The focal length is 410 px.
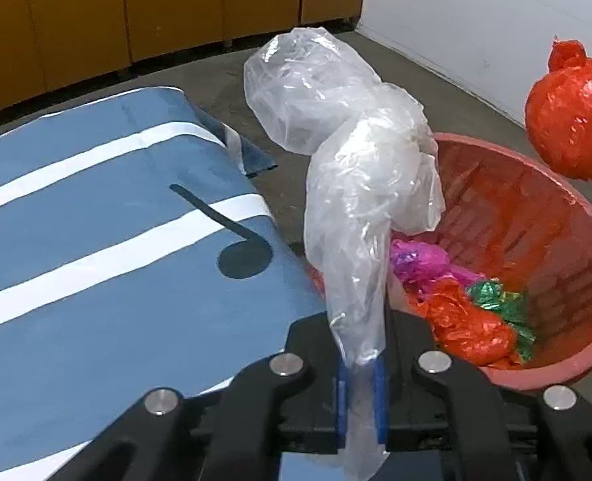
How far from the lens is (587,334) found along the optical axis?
9.50 inches

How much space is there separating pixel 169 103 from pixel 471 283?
1.264ft

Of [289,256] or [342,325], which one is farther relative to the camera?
[289,256]

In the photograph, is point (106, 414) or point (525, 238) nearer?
point (106, 414)

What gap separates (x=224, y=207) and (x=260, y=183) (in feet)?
2.581

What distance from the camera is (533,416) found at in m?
0.062

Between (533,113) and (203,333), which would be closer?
(533,113)

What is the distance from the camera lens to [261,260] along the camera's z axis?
0.865 feet

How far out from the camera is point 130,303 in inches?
9.55

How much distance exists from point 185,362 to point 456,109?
144.5 cm

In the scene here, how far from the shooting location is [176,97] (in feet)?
1.407

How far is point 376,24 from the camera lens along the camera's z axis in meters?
1.736

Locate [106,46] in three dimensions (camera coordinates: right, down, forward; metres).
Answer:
(-0.761, -0.704, 1.309)

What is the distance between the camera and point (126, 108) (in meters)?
0.396

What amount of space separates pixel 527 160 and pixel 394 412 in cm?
37.7

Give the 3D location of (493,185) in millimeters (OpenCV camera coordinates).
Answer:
(209, -55, 391)

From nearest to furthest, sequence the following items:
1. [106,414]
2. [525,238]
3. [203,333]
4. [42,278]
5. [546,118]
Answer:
[546,118], [106,414], [203,333], [42,278], [525,238]

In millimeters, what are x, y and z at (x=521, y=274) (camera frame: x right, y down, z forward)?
(245, 43, 397)

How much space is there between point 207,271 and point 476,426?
0.219m

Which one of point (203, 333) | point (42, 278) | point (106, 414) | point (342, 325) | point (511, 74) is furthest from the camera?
point (511, 74)

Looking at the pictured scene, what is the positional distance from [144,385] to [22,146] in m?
0.304

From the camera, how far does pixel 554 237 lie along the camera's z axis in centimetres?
35.0

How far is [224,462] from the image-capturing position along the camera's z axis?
2.19 inches
